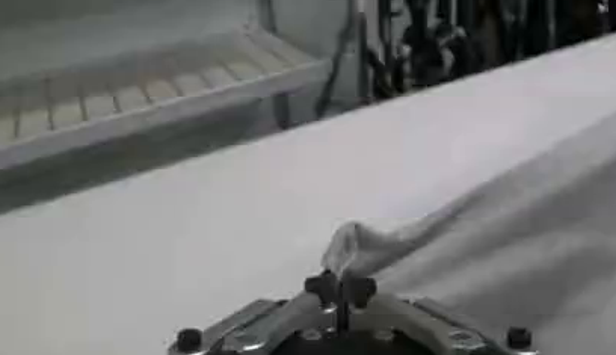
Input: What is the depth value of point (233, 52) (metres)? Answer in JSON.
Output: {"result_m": 1.165}
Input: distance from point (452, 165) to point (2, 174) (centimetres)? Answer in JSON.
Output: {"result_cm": 107.8}
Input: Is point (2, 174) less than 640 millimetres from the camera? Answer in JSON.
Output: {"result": false}
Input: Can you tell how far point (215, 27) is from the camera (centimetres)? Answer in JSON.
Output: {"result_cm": 127.1}
